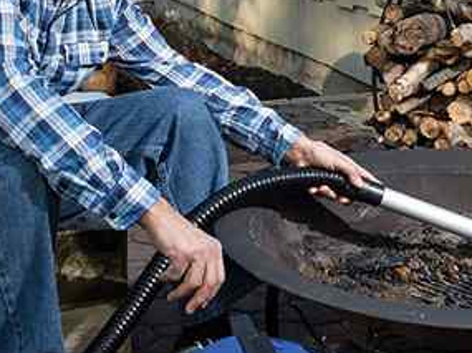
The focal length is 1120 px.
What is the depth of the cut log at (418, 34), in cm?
437.5
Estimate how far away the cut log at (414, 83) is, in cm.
443.0
